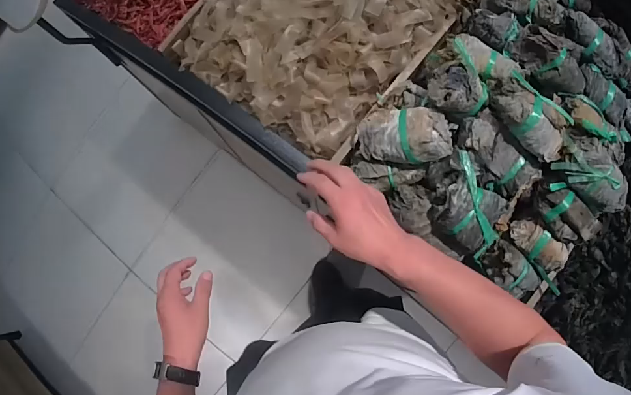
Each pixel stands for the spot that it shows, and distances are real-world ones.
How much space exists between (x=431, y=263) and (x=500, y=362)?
0.504 ft

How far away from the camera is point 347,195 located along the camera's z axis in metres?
0.486

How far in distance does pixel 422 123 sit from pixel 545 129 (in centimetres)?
17.7

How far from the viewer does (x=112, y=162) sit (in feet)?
5.383

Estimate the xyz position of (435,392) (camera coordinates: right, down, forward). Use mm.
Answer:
(90, 137, 256)

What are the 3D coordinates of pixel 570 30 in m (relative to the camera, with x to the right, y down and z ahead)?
(0.422, -0.296, 0.527)

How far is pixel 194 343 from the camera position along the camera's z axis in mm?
471

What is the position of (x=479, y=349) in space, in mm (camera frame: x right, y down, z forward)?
(190, 166, 405)

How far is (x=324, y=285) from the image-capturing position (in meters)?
1.529

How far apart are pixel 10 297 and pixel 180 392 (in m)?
1.762

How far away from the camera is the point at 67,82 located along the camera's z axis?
1555 millimetres

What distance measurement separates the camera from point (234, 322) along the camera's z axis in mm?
1450

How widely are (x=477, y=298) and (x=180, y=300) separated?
1.224ft

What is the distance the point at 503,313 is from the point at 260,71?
20.04 inches

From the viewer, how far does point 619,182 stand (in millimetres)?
478

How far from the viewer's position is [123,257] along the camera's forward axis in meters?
1.571

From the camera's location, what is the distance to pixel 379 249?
1.523ft
